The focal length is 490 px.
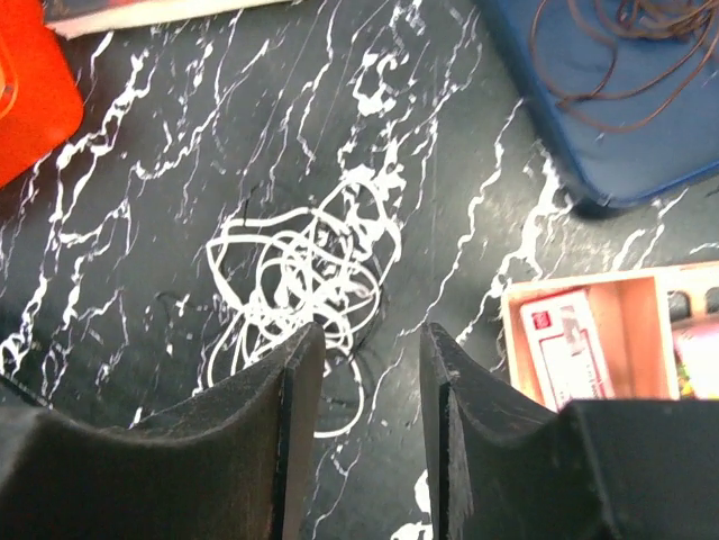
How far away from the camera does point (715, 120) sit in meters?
0.253

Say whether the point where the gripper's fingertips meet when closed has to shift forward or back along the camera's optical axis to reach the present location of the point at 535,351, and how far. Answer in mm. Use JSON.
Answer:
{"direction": "forward", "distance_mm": 117}

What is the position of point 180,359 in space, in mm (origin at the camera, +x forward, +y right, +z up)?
(364, -130, -65)

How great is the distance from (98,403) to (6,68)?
24.6cm

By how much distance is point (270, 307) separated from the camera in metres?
0.341

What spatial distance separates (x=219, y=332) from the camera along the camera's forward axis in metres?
0.353

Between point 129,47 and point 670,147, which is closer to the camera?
point 670,147

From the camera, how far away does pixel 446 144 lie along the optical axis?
304mm

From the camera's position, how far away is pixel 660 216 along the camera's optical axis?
0.862 feet

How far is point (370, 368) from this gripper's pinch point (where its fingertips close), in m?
0.173

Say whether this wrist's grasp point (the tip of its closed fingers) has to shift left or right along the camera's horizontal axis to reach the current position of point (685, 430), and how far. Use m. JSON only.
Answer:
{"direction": "right", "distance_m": 0.019}

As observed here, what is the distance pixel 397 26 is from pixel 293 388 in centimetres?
28.3

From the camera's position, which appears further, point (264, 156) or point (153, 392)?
point (153, 392)

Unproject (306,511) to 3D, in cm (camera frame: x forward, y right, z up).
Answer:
(32.9, -3.6, -16.3)

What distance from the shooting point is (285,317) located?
0.336m

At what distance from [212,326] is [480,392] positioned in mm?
296

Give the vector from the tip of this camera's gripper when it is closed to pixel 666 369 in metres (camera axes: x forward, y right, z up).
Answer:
(0.036, 0.120, -0.021)

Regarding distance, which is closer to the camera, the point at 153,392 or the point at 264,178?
the point at 264,178

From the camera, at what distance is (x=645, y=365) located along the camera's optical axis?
228 millimetres

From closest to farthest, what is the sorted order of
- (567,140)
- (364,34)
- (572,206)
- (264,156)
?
(567,140), (572,206), (364,34), (264,156)

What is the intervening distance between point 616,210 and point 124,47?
0.374 meters

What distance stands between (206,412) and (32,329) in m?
0.408

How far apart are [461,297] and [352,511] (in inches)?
6.22

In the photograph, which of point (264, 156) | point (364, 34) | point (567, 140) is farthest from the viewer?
point (264, 156)

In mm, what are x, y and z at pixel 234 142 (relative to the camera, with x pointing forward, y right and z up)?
(353, -88, 90)

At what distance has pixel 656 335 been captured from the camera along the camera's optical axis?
0.195 meters

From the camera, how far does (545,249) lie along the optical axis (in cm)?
28.3
